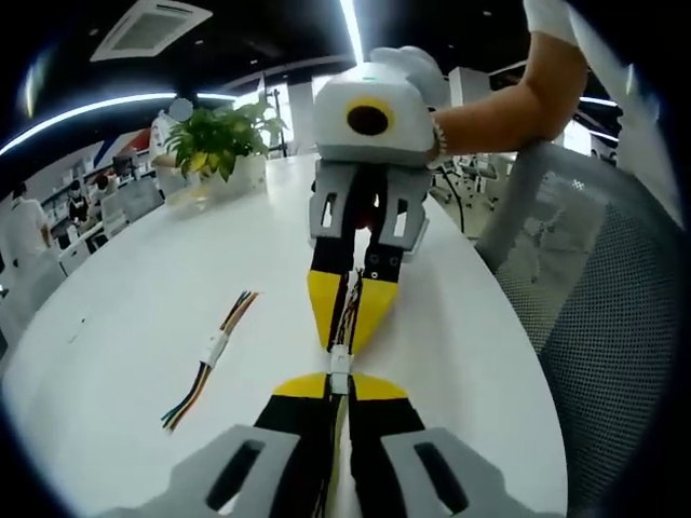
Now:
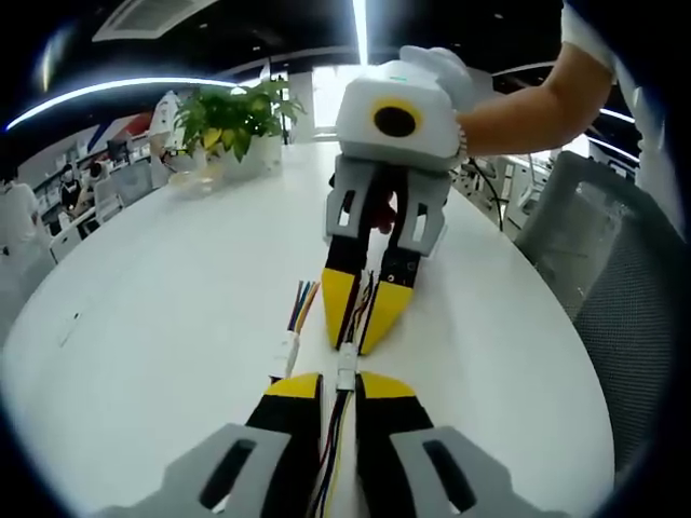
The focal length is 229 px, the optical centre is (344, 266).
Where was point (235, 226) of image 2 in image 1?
[214, 243]
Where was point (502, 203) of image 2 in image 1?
hidden
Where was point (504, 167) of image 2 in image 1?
[505, 167]
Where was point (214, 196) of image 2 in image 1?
[207, 214]
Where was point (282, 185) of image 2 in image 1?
[263, 201]
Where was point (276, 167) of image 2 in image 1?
[261, 185]
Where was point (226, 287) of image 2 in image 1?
[195, 295]
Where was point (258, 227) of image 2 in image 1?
[231, 243]
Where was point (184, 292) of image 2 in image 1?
[165, 300]
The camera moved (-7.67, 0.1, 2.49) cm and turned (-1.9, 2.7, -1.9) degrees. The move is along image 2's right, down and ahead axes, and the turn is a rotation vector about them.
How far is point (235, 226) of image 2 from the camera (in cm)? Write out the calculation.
Same point in image 1: (214, 243)
Lens distortion: too large to triangulate
Depth by eye: about 30.9 cm
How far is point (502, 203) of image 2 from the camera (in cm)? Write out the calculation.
Same point in image 1: hidden, so can't triangulate
Depth by eye: about 256.9 cm
